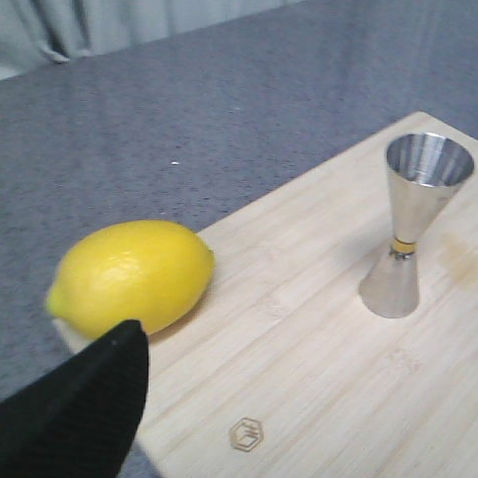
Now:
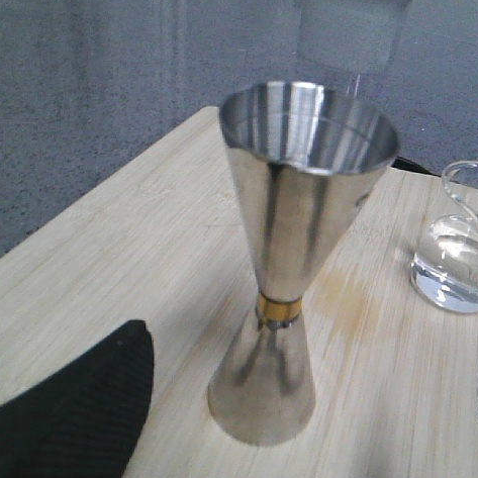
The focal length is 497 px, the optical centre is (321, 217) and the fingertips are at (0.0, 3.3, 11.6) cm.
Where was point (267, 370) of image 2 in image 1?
[390, 277]
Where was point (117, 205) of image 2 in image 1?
[341, 171]
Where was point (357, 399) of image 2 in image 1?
[443, 314]
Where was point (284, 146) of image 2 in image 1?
[418, 165]
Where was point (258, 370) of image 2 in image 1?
[385, 276]
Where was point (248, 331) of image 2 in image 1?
[385, 255]
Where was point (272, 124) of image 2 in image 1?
[410, 151]
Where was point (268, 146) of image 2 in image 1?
[409, 165]
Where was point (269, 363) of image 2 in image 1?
[391, 273]
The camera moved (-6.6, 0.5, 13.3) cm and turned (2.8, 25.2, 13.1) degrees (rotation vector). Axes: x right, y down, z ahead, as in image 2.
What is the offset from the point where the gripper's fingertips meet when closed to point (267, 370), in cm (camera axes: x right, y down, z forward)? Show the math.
In image 1: (390, 277)
Lens distortion: small
With the camera's turn undone = (390, 277) rotated by (-2.8, -25.2, -13.1) degrees = (184, 312)
Shift in x = 184 - 267 = -83 px
Pixels from centre = 184 - 321 = -137 px
Depth = (focal length × move right - pixels from centre × move ahead) / shift = (497 × (-6.6) - (-137) × 13.3) / (-83) = (-3280.2 - (-1822.1)) / (-83) = -1458.1 / (-83) = 17.6 cm
Right of the camera = (x - centre x) × depth / focal length = (267 - 321) × 17.6 / 497 = -1.9 cm
Down from the camera = (y - centre y) × depth / focal length = (370 - 217) × 17.6 / 497 = 5.4 cm
Offset = (right, down, depth) - fingertips = (-1.9, 5.4, 17.6) - (0.0, 3.3, 11.6) = (-1.9, 2.1, 6.0) cm
Would closing now pinch that exact spot? no
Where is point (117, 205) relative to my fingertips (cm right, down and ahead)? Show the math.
In image 1: (341, 171)
Lens distortion: small, but the point shifts too little to triangulate reliably
Depth by eye ≈ 26.1 cm
Right of the camera = (x - centre x) × depth / focal length = (117 - 321) × 26.1 / 497 = -10.7 cm
Down from the camera = (y - centre y) × depth / focal length = (205 - 217) × 26.1 / 497 = -0.6 cm
Offset = (right, down, depth) - fingertips = (-10.7, -0.6, 26.1) - (0.0, 3.3, 11.6) = (-10.7, -3.9, 14.5) cm
Would closing now pinch that exact spot? no
